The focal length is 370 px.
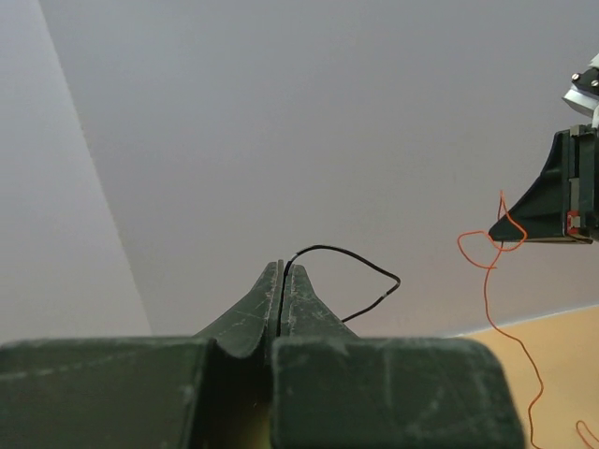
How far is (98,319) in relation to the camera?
0.568 metres

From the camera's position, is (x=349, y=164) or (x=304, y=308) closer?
(x=304, y=308)

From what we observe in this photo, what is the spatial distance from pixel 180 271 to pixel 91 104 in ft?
1.108

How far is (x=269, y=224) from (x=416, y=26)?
43.4 cm

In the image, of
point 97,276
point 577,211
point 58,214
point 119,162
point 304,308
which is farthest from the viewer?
point 119,162

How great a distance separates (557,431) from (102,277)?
0.707 meters

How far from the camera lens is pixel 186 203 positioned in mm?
680

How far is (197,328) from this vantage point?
29.06 inches

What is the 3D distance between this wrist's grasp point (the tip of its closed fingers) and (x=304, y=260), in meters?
0.568

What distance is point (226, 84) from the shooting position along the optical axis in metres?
0.636

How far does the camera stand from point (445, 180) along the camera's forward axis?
0.690m

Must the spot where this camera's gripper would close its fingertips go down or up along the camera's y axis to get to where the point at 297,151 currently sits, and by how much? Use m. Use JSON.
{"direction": "up", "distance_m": 0.160}

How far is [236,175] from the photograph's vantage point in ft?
2.208

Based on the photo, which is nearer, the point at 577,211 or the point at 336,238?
the point at 577,211

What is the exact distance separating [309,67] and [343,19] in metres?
0.098

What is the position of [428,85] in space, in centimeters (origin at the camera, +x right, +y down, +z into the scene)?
(22.5, -25.7, 65.0)

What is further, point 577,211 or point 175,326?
point 175,326

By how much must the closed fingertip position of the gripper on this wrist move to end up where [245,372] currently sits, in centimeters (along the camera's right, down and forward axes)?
(-0.1, 0.2, -10.3)

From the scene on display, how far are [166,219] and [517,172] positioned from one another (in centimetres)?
66.9

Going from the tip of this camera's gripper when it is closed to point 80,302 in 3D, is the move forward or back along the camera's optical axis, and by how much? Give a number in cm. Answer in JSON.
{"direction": "forward", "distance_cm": 38.7}

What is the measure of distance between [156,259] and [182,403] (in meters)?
0.723

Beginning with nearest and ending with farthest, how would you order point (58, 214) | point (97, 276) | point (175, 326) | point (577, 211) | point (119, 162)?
point (577, 211)
point (58, 214)
point (97, 276)
point (119, 162)
point (175, 326)

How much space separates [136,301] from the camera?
691 mm

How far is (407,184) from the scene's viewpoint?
68.9cm

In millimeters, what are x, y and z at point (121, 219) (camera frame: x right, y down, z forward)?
(-339, -20, 682)

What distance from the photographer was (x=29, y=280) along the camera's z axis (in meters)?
0.451

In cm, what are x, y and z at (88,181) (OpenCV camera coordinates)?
(-37.0, -8.3, 62.9)
